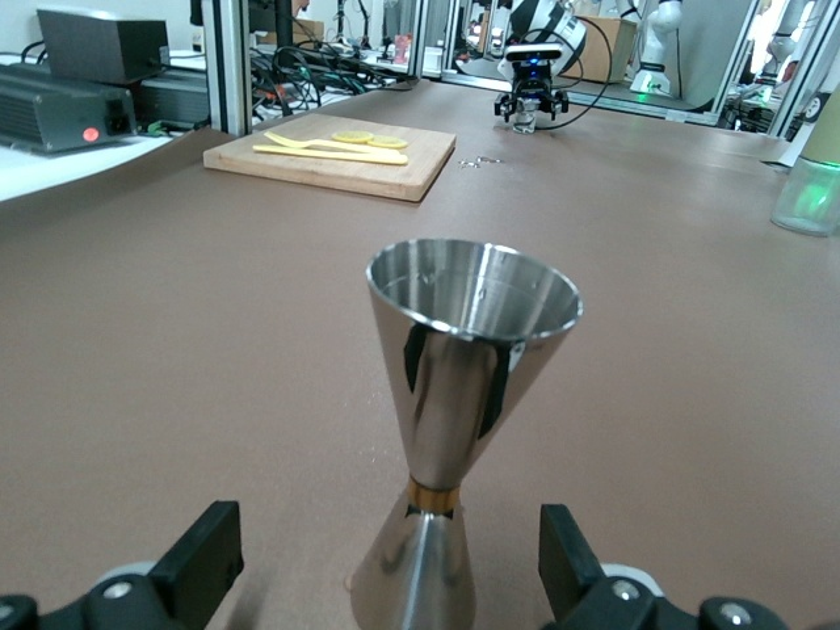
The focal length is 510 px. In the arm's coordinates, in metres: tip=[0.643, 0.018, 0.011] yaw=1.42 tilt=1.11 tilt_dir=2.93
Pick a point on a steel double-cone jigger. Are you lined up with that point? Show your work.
Steel double-cone jigger: pixel (462, 393)
Going straight down, the gripper lands at: (392, 512)
Error right in the image ≈ 0.011 m
Error up in the image ≈ -0.022 m (measured parallel to the ground, though from here the point appears above the landing spot)
Image right, in the arm's axes = (cos(yaw), sin(yaw)) = (cos(1.42), sin(1.42)) = (0.150, 0.989)
Image up, in the arm's axes = (-sin(yaw), cos(yaw)) = (-0.989, 0.150)
Move = error right × image right + error up × image up = 0.011 × (0.150, 0.989) + (-0.022) × (-0.989, 0.150) = (0.023, 0.008) m
New position = tip + move = (0.643, 0.018) + (0.023, 0.008) = (0.666, 0.026) m
Distance to move = √(0.023² + 0.008²) = 0.024 m
Lined up (within 0.02 m)? 0.024 ≥ 0.02, so no
